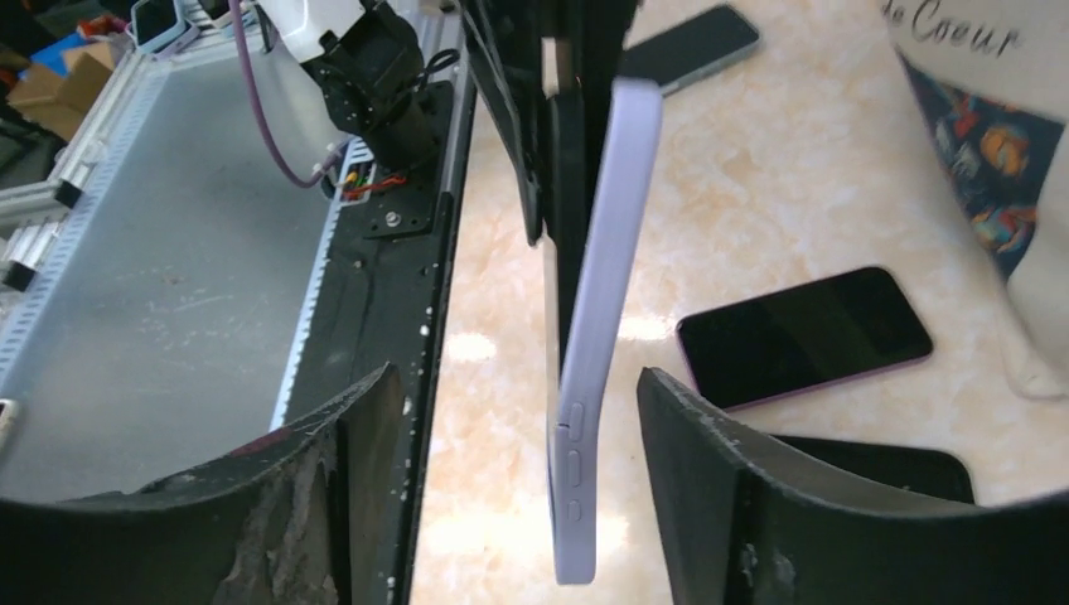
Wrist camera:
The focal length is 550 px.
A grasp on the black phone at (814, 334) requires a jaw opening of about 0.069 metres.
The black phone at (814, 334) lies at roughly 0.353 metres from the camera.
